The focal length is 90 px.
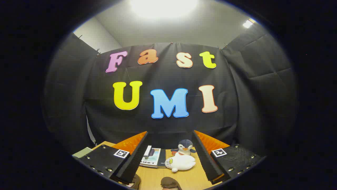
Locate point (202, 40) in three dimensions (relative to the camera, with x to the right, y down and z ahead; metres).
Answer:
(0.835, -1.800, 1.711)

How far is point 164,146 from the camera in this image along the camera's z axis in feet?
2.41

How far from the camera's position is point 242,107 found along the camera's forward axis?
67.9cm

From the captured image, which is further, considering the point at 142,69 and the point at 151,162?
the point at 142,69

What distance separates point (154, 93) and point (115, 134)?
707mm

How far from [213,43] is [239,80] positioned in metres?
1.84

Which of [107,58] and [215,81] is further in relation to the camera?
[107,58]

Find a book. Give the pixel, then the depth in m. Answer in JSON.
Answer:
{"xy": [153, 158], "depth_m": 0.458}

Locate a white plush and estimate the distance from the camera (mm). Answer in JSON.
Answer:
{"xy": [181, 162], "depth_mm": 374}

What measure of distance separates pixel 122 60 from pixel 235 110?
1.56 m

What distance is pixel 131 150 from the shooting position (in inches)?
3.04

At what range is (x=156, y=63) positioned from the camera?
886 mm

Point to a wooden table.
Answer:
[155,179]

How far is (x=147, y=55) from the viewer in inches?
36.07

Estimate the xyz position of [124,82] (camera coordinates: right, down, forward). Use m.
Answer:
(-0.515, -0.200, 0.848)

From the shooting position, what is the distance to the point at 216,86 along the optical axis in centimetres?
82.8

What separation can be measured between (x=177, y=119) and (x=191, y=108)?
0.622 ft

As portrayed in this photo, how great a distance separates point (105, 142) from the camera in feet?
2.18

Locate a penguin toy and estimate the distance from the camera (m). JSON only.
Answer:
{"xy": [185, 147], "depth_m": 0.455}

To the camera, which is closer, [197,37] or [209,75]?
[209,75]

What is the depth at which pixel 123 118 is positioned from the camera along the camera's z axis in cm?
77.9
